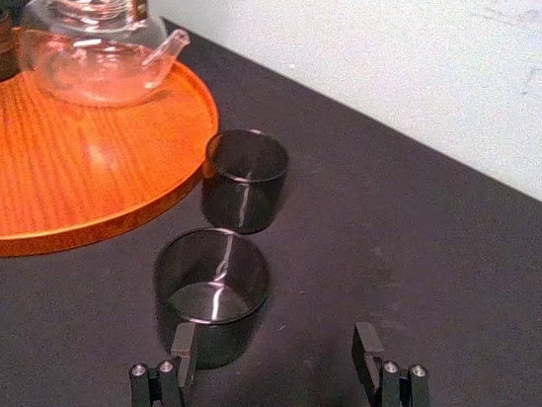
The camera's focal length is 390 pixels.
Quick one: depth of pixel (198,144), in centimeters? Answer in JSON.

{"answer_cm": 38.0}

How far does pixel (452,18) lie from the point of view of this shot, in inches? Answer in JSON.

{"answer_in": 16.1}

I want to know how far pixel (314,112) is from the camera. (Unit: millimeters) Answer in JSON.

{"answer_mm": 473}

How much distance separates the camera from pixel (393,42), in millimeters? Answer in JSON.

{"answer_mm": 448}

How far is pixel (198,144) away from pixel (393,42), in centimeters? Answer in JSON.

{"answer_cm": 25.2}

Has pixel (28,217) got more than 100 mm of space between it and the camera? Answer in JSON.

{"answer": true}

